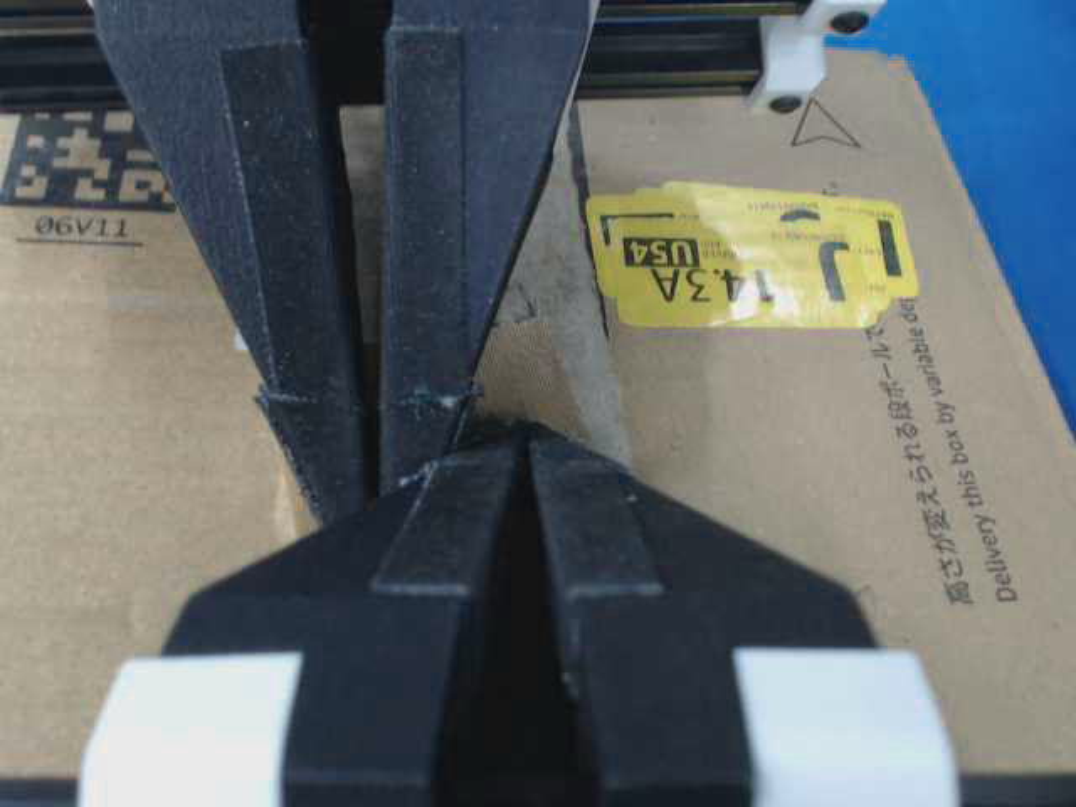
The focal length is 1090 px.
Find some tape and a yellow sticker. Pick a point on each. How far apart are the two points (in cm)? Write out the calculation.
Tape: pixel (525, 375), depth ≈ 17.7 cm
Yellow sticker: pixel (757, 259), depth ≈ 19.8 cm
Gap across the image ≈ 4.7 cm
Depth gap = 19.8 - 17.7 = 2.1 cm
Total distance = sqrt(gap across the image^2 + depth gap^2) = sqrt(4.7^2 + 2.1^2) = 5.1 cm
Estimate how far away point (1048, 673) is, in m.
0.160
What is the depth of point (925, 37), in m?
0.419
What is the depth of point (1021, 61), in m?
0.416
